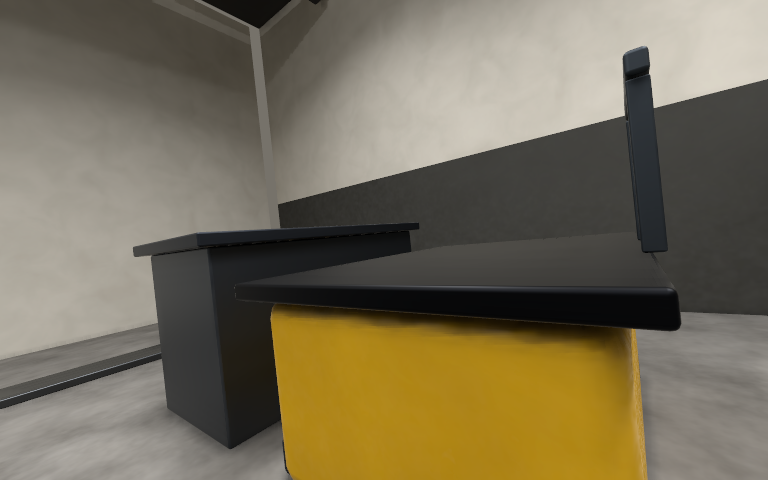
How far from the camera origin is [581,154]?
7.723 feet

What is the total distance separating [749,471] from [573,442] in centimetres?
80.3

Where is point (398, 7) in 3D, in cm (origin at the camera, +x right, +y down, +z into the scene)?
(14.7, -235.9, 322.2)

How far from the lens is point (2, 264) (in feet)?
9.053

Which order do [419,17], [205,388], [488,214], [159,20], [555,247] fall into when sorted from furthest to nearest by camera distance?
[159,20] > [419,17] > [488,214] > [205,388] > [555,247]

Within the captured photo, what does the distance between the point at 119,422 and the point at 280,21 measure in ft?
15.887

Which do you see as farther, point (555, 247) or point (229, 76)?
point (229, 76)

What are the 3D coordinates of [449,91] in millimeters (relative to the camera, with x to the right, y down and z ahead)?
(609, -1381, 2952)

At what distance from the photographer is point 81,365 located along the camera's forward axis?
7.554 ft

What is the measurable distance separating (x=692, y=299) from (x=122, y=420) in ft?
10.633

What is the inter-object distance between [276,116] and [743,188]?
15.716 ft

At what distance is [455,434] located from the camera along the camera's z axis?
56.5 centimetres

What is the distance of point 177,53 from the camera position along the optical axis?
4.009 meters

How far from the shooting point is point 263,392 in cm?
122.7

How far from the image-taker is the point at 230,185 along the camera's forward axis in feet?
14.468

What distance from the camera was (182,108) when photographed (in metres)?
4.003

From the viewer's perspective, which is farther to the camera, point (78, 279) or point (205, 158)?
point (205, 158)

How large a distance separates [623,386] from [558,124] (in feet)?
8.172

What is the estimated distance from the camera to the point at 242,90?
183.73 inches

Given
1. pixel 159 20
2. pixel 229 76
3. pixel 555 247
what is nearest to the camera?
pixel 555 247

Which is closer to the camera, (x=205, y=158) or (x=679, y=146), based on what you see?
(x=679, y=146)

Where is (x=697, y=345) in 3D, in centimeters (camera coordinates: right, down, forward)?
(153.8, 51.7, 155.7)

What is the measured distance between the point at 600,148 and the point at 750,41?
0.863m
